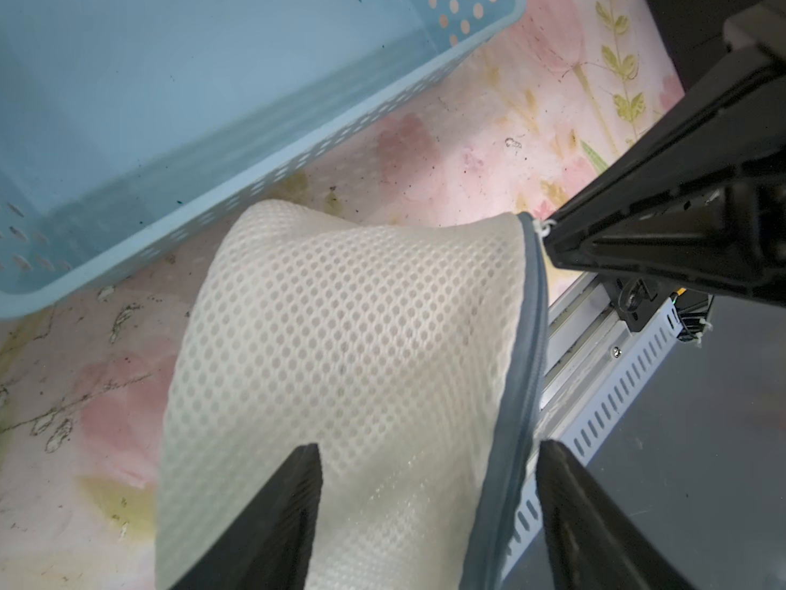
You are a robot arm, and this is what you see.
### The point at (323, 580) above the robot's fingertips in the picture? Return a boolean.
False.

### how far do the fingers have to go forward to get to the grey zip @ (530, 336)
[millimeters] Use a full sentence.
To be level with the grey zip @ (530, 336), the gripper must still advance 24 mm.

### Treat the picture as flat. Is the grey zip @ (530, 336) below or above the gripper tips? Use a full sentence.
The grey zip @ (530, 336) appears above the gripper tips in the picture.

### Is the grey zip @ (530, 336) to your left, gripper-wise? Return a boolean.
False

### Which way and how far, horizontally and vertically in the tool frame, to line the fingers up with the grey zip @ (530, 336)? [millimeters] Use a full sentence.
To center the grey zip @ (530, 336) on the tool axis, the gripper moves 30 mm right and 21 mm up.

